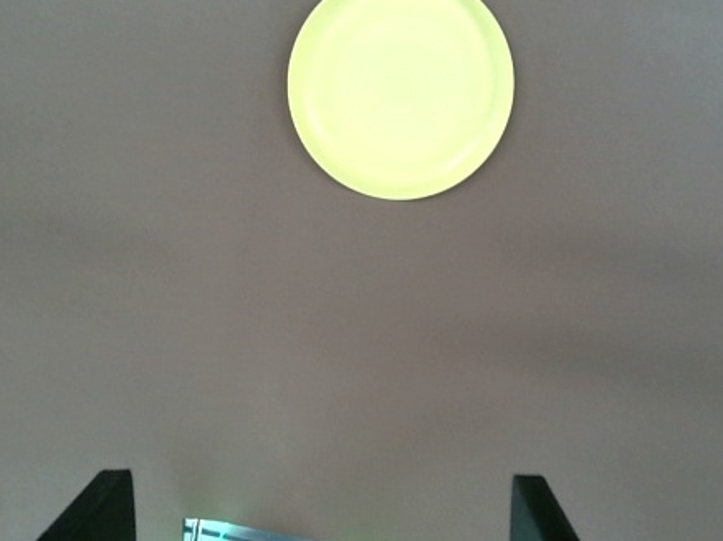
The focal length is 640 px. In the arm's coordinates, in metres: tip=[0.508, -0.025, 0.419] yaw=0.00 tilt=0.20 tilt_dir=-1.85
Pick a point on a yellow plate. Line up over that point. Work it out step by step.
Yellow plate: at (401, 85)
Going straight down, the gripper lands at: (381, 178)
Gap right in the image: about 0.017 m
Gap up in the image: about 0.079 m
Image right, in the arm's axes = (cos(yaw), sin(yaw)) = (cos(0.00), sin(0.00)) = (1.000, 0.000)
Image up, in the arm's axes = (-sin(yaw), cos(yaw)) = (0.000, 1.000)
Move = gap right * image right + gap up * image up = 0.017 * (1.000, 0.000) + 0.079 * (0.000, 1.000) = (0.017, 0.079) m
Target = tip + move = (0.508, -0.025) + (0.017, 0.079) = (0.525, 0.054) m
Length of the move = sqrt(0.017^2 + 0.079^2) = 0.081 m
Lined up before the move (within 0.02 m)? 0.081 >= 0.02, so no
